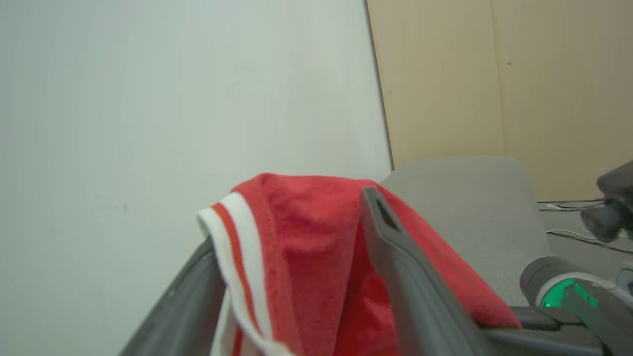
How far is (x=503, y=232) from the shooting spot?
0.577m

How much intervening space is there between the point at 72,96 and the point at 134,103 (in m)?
0.095

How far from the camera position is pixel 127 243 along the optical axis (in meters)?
0.446

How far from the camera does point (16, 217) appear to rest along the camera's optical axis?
0.331 meters

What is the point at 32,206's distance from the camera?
34.6 centimetres

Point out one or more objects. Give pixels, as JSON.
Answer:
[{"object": "beige panel", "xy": [502, 62]}]

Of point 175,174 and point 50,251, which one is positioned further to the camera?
point 175,174

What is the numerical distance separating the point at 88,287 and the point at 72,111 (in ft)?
0.905

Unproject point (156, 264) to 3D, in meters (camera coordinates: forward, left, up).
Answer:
(0.486, 0.296, -0.161)

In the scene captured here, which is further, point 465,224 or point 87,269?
point 465,224

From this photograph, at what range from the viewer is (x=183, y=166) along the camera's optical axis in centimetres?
54.1

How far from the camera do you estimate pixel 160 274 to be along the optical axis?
0.489 metres

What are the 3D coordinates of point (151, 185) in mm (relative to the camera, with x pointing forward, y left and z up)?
(488, 307, -14)

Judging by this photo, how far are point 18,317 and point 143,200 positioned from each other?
0.226m

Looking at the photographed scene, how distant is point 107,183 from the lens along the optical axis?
1.405 ft

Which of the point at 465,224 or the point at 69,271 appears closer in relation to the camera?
the point at 69,271

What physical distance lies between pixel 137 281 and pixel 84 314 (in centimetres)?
8.4

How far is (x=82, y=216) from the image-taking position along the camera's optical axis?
1.299 ft
